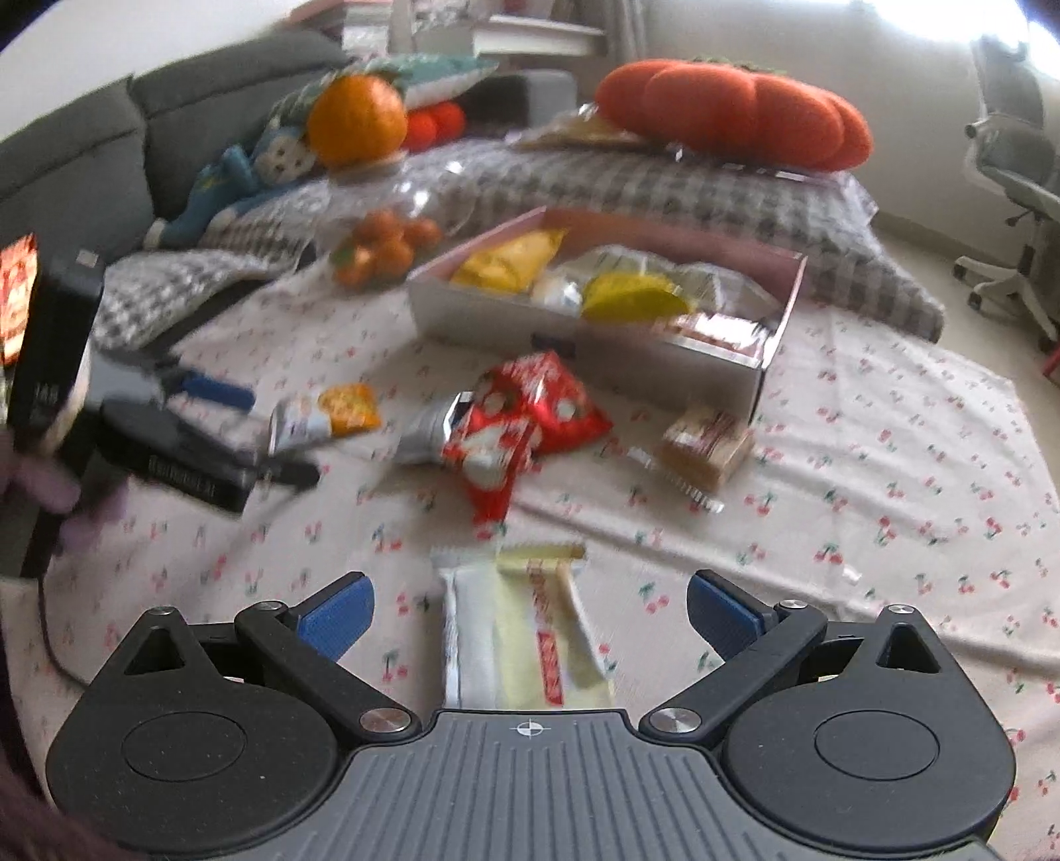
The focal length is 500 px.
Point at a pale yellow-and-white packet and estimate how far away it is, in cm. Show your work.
Position in the image: (521, 644)
Edge pixels: (445, 636), (589, 623)
Size in pixels = √((589 - 445)² + (636 - 623)²) = 145 px
Actual size ≈ 5.1 cm
Depth = focal length · actual size / size in pixels = 500 · 5.1 / 145 = 17.6 cm
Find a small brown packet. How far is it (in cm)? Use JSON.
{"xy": [704, 446], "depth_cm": 22.1}
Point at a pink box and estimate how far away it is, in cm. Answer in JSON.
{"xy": [675, 371], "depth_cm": 25.6}
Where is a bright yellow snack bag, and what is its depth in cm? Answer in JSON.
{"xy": [505, 267], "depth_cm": 33.8}
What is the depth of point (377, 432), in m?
0.284
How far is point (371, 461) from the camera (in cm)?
26.3
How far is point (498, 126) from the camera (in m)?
0.808
